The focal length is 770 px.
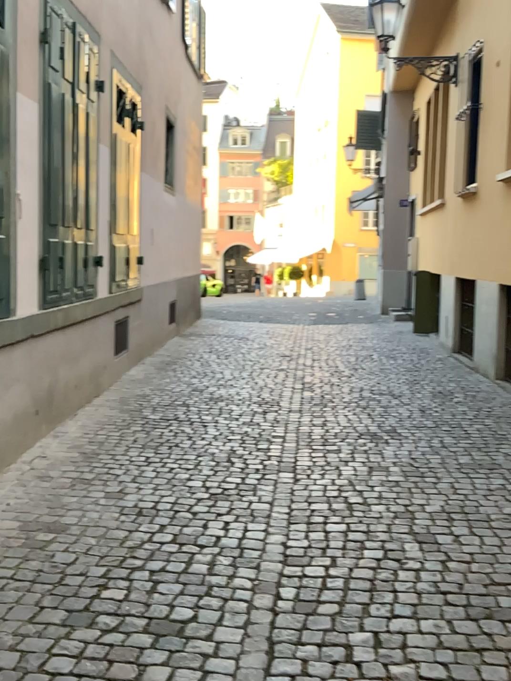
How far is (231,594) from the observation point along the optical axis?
9.91ft

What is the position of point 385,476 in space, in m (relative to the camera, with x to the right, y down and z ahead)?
(0.75, 0.78, 4.42)

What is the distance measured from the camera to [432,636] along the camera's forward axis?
2.66 meters

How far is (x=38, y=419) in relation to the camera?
496 cm

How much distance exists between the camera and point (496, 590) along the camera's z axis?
118 inches

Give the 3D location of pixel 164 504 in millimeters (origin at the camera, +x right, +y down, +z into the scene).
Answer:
(-466, 837, 3971)

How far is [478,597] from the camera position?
9.67 ft

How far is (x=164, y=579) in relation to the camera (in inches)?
123

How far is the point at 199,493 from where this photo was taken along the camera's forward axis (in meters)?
4.14

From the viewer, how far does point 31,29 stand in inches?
186

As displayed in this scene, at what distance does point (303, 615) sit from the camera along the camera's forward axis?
9.32 ft

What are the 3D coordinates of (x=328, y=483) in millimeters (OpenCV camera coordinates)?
(409, 800, 4335)
